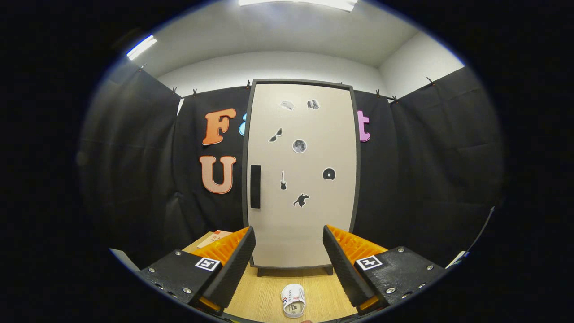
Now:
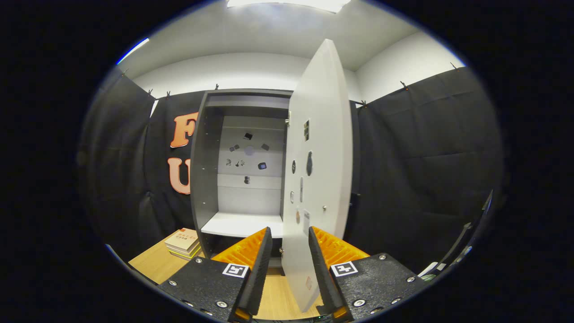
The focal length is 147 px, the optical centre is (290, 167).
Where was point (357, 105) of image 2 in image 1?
[388, 100]
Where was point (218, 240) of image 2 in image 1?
hidden
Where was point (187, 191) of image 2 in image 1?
[222, 190]
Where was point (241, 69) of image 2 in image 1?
[269, 65]
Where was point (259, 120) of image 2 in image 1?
hidden
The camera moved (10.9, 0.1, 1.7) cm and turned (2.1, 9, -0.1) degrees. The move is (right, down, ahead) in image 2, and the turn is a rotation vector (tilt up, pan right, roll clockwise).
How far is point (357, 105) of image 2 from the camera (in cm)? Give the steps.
In image 1: (388, 100)
Lens distortion: too large to triangulate
Depth by eye ≈ 124.6 cm
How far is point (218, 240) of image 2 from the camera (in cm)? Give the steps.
In image 1: hidden, so can't triangulate
Depth by eye ≈ 60.5 cm
